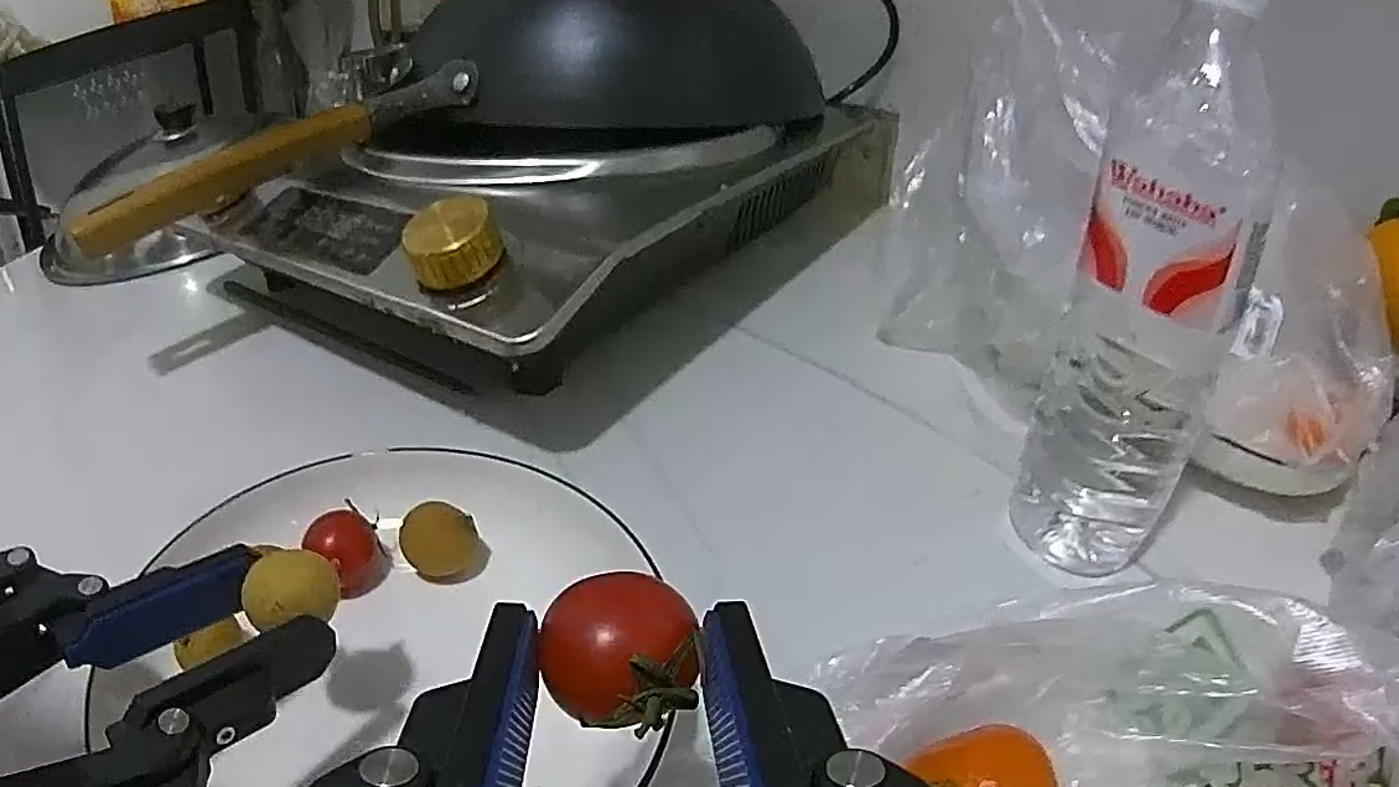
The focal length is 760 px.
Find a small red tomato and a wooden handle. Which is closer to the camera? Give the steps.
Small red tomato: at (617, 638), depth ~ 11.5 cm
Wooden handle: at (205, 185), depth ~ 34.1 cm
Comparison: 11.5 < 34.1
Answer: small red tomato
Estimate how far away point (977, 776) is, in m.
0.15
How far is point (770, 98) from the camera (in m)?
0.43
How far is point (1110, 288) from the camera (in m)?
0.21
